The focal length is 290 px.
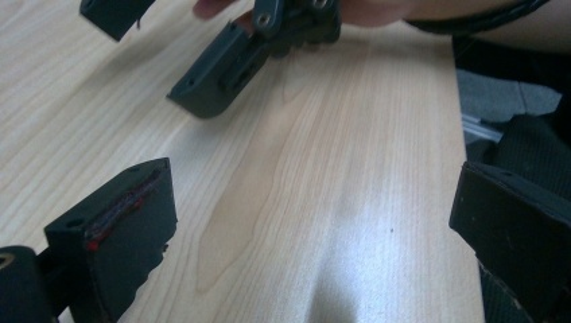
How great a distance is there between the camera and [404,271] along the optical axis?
0.464 ft

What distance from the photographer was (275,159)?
0.565ft

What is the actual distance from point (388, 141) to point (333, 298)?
0.355 feet

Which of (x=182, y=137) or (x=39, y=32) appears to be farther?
(x=39, y=32)

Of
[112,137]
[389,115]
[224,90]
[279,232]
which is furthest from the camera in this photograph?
[389,115]

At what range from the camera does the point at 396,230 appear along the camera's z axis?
0.154 meters

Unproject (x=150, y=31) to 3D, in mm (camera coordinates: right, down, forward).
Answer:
(-108, -103, 231)

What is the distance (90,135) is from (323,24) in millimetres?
141

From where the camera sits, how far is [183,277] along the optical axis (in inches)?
5.00

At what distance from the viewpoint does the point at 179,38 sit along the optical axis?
0.758 feet

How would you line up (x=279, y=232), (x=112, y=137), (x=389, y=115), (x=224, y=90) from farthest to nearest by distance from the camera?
1. (x=389, y=115)
2. (x=112, y=137)
3. (x=279, y=232)
4. (x=224, y=90)

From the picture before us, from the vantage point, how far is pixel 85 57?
0.665 ft

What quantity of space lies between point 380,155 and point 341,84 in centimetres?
7.0

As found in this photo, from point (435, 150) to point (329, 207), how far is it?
91mm

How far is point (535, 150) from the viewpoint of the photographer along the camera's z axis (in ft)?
0.683

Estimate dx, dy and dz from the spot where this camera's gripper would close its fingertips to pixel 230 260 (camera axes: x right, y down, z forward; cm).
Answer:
(-3.5, 3.8, 2.1)

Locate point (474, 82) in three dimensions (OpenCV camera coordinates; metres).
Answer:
(0.778, -0.326, 1.194)

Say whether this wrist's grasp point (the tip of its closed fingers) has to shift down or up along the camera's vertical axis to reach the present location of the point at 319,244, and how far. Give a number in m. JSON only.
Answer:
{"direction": "down", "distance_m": 0.033}

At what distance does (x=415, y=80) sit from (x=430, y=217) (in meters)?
0.129

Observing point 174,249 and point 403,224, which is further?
point 403,224

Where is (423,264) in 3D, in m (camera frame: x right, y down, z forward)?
(0.069, 0.051, 0.145)

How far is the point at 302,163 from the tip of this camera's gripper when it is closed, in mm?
60

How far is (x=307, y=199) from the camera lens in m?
0.159

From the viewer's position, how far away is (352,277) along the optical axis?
0.136 m

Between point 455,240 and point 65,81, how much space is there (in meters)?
0.253

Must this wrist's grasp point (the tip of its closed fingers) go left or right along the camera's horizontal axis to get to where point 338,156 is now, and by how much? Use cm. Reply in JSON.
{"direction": "right", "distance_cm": 2.3}

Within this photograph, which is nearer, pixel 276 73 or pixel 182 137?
pixel 182 137
